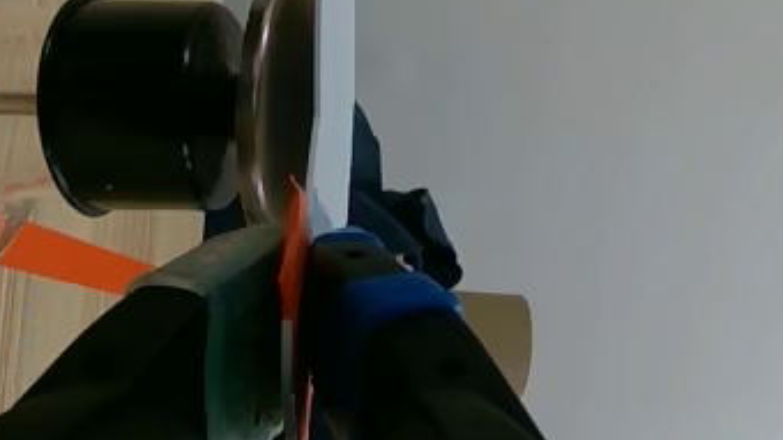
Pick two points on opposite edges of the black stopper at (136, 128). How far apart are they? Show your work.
True span: about 3.4 cm
Edges: (134, 207), (141, 0)
Span in the image = sqrt((141 - 134)^2 + (207 - 0)^2) = 207 px
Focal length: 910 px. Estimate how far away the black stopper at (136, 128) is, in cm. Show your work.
Distance from the camera = focal length * true span / span in the image = 910 * 3.4 / 207 = 14.9 cm
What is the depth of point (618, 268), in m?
1.144
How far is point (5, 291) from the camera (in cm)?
34.1
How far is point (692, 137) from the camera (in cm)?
103.6
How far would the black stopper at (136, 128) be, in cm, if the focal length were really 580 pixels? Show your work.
Distance from the camera = focal length * true span / span in the image = 580 * 3.4 / 207 = 9.5 cm
